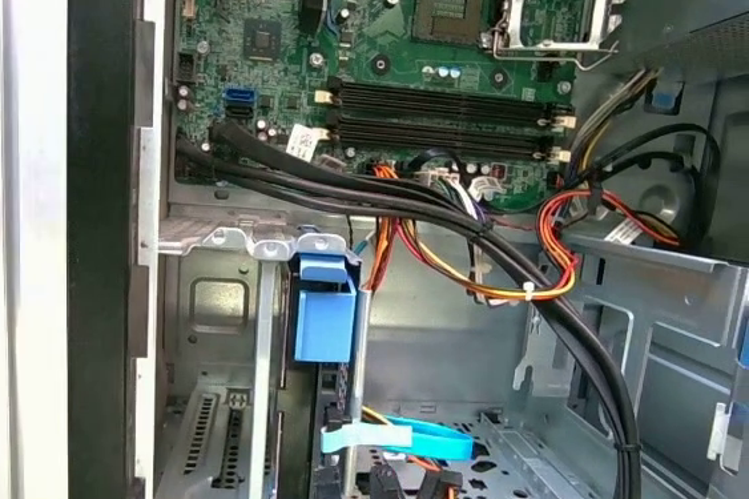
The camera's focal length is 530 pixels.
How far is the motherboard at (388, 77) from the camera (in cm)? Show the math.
True size ≈ 24.5 cm
Edges: (174, 77), (574, 77)
Size in the image = 574 - 174 = 400 px
Distance = focal length · true size / size in the image = 530 · 24.5 / 400 = 32.5 cm
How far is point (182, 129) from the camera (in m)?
0.30
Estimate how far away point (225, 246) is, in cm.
18.5
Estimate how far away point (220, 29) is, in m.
0.30
